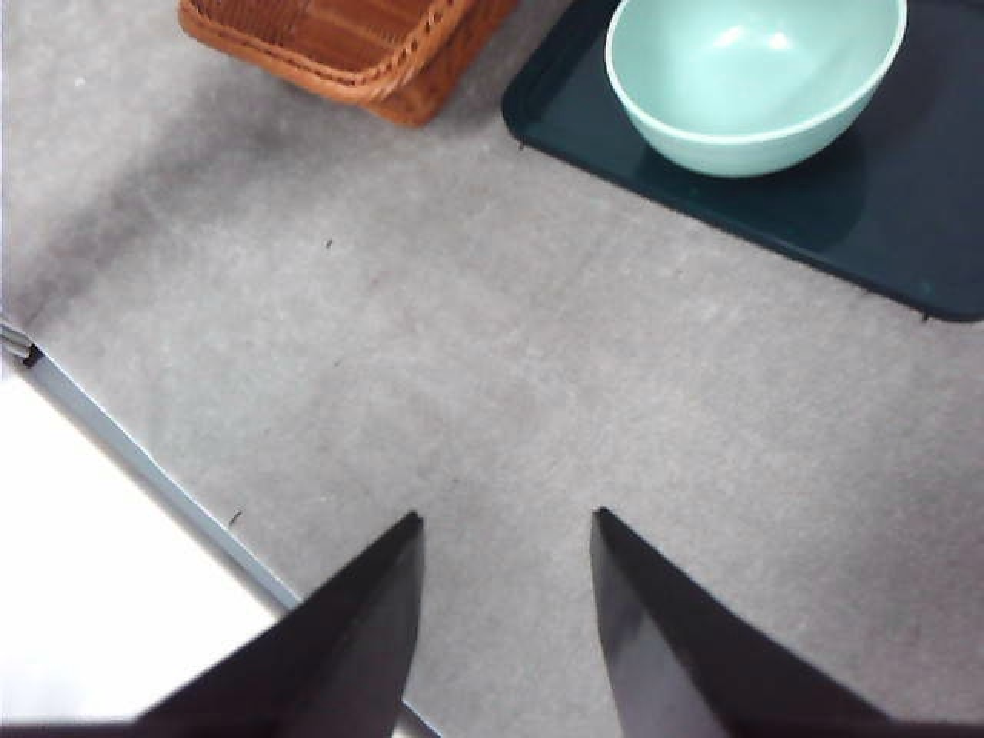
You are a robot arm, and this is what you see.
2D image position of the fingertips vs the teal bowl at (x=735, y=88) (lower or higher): lower
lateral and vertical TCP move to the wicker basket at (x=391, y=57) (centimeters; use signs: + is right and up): [-6, +9]
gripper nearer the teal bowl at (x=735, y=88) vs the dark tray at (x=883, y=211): dark tray
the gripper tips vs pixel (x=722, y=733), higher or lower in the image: higher
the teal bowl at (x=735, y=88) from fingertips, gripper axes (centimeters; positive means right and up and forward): [+12, +8, +27]
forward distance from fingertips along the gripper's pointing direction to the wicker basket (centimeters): 27
